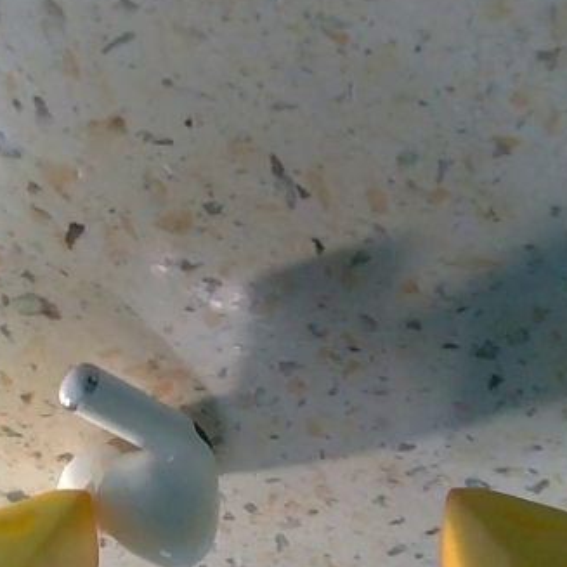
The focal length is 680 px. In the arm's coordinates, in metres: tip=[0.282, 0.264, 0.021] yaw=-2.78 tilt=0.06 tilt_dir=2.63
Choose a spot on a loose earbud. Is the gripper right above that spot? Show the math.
Loose earbud: at (144, 479)
Going straight down, the gripper lands at: (266, 469)
Error right in the picture ≈ -0.015 m
Error up in the picture ≈ 0.011 m
Picture right, in the arm's axes = (cos(yaw), sin(yaw)) = (cos(-2.78), sin(-2.78)) = (-0.935, -0.354)
Picture up, in the arm's axes = (-sin(yaw), cos(yaw)) = (0.354, -0.935)
Move = error right × picture right + error up × picture up = -0.015 × (-0.935, -0.354) + 0.011 × (0.354, -0.935) = (0.018, -0.005) m
Target = tip + move = (0.282, 0.264) + (0.018, -0.005) = (0.300, 0.259) m
Length of the move = √(0.018² + (-0.005)²) = 0.019 m
Lined up (within 0.02 m)? 0.019 < 0.02, so yes
